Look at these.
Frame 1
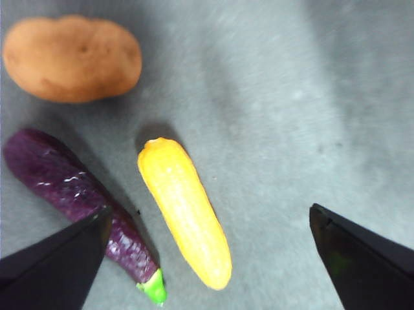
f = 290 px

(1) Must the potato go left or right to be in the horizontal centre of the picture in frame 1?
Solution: right
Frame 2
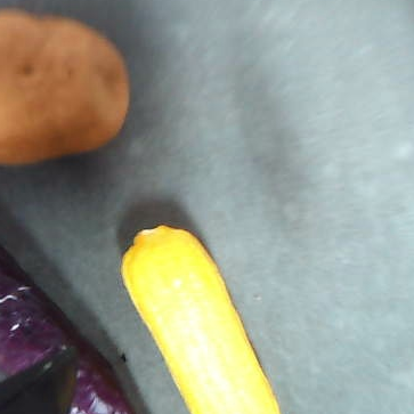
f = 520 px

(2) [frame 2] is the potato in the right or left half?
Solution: left
